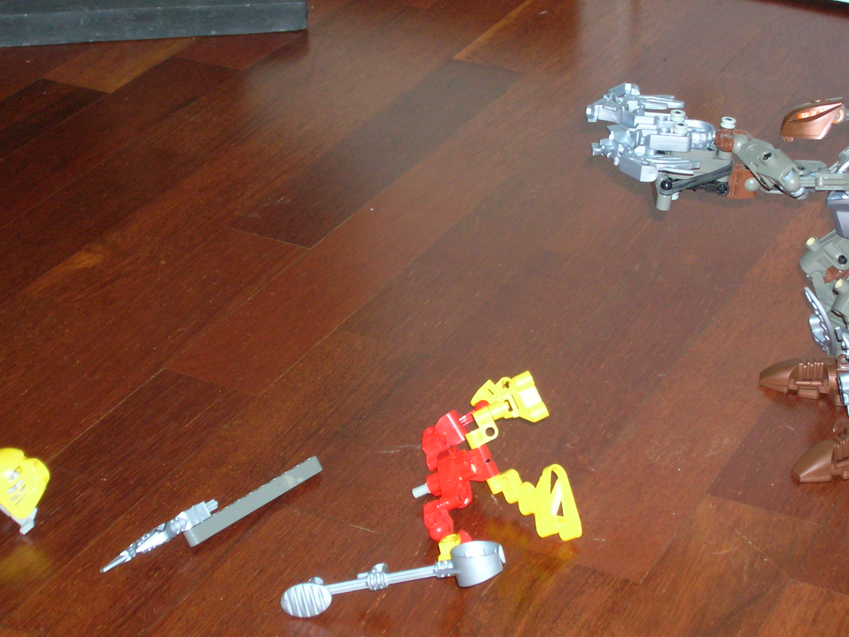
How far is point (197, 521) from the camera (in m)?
1.016
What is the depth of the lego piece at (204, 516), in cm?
102.3
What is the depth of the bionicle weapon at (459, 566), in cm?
97.3
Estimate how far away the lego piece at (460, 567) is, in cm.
97.3
